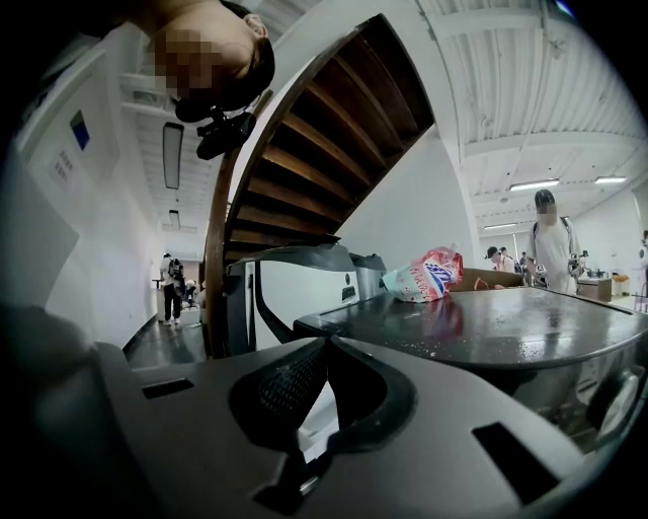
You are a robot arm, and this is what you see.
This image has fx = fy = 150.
The real-world distance between the spot at (x=207, y=330) and the wooden spiral staircase seen at (x=304, y=152) is approximately 2.14 metres.
The camera is separated from the wooden spiral staircase seen at (x=304, y=152) by 1.19 metres.
The spot at (x=205, y=200) lies at roughly 2.71 metres from the camera.
Depth-wise, of the colourful bag seen at (x=430, y=276) and the spot at (x=356, y=201), the nearer is the colourful bag seen at (x=430, y=276).
Going straight from the colourful bag seen at (x=430, y=276) to the spot at (x=407, y=242) covers 1.30 metres.
The image puts the spot at (x=248, y=150) at a depth of 1.21 metres.
The distance between the lens and the spot at (x=407, y=242) is 1.55 metres.
Along the camera's viewing axis, the spot at (x=207, y=330) is 1.41 metres out.
